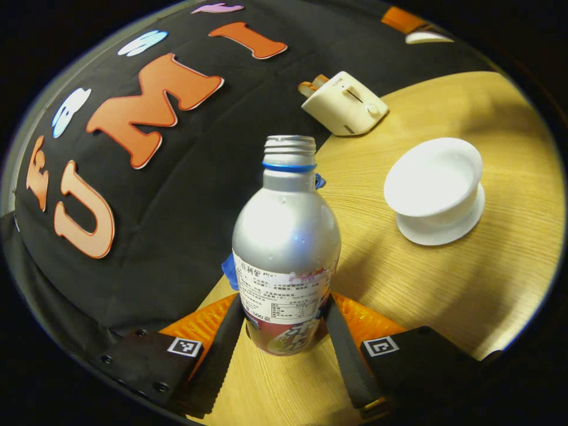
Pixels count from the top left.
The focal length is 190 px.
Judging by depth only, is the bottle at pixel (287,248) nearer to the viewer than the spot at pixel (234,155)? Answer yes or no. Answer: Yes
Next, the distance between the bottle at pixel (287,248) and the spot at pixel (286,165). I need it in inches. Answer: Close to 1.6 inches.
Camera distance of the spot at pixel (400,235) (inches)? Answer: Roughly 6.1 inches.
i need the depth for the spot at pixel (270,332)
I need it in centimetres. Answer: That's 9.9 centimetres.
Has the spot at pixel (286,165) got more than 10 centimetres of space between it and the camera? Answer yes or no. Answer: No
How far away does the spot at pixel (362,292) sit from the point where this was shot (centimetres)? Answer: Approximately 14.5 centimetres.
